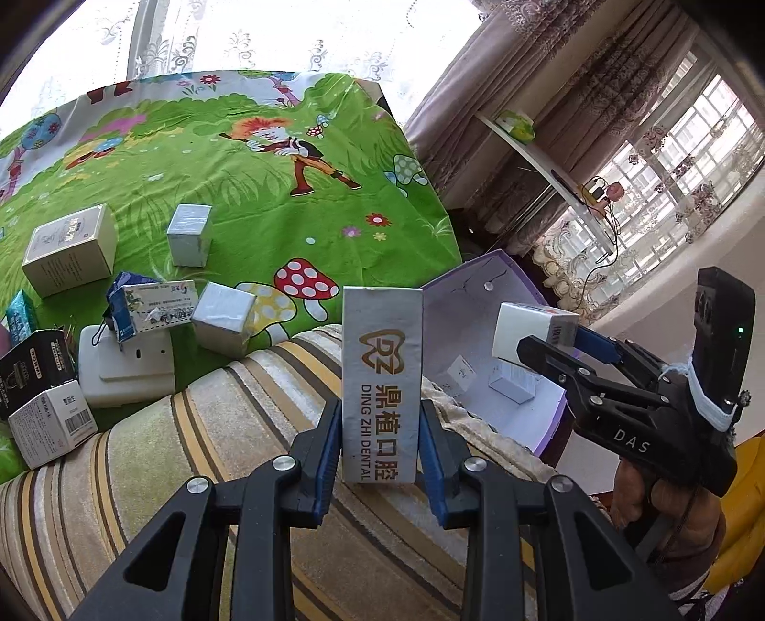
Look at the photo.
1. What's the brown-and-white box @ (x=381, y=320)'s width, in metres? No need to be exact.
0.03 metres.
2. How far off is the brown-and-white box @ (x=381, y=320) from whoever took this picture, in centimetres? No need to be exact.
10 centimetres.
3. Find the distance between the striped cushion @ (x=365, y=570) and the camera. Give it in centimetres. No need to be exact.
9 centimetres.
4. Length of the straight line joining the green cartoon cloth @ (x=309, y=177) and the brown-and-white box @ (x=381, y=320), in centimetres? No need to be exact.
34 centimetres.
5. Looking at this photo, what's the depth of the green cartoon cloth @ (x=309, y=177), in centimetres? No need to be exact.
36 centimetres.
